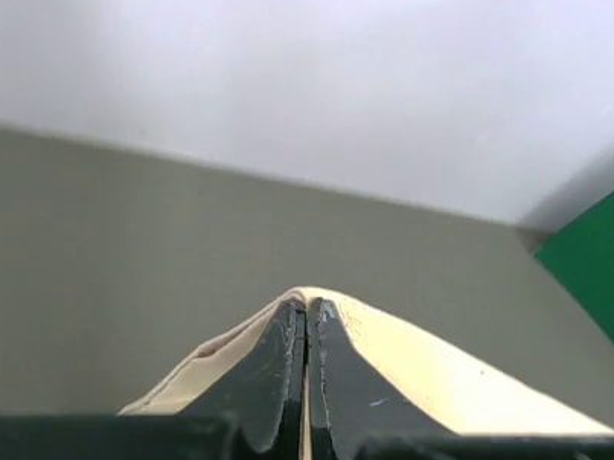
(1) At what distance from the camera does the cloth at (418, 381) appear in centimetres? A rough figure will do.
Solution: 23 cm
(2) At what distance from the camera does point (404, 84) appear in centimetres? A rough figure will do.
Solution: 72 cm
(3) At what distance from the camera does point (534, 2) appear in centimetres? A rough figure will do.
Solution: 64 cm
